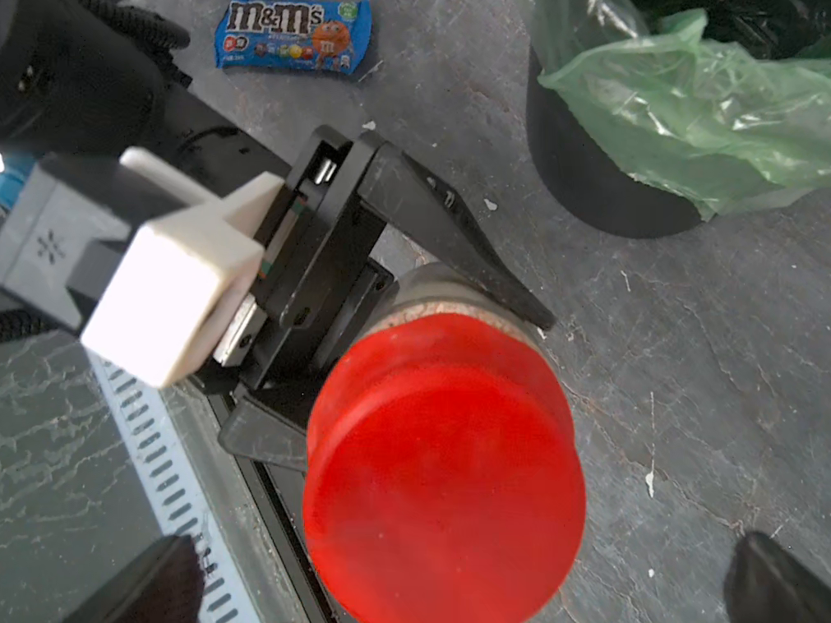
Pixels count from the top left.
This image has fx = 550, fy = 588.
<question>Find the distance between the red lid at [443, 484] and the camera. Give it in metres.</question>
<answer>It's 0.119 metres away.</answer>
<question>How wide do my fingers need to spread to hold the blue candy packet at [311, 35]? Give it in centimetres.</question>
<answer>Something like 5.4 centimetres.</answer>
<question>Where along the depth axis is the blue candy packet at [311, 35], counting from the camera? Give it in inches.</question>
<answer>Roughly 17.7 inches from the viewpoint.</answer>
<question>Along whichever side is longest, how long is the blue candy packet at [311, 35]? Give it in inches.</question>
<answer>I'd say 5.1 inches.</answer>
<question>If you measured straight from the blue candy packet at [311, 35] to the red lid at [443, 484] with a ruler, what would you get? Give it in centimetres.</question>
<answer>About 40.8 centimetres.</answer>
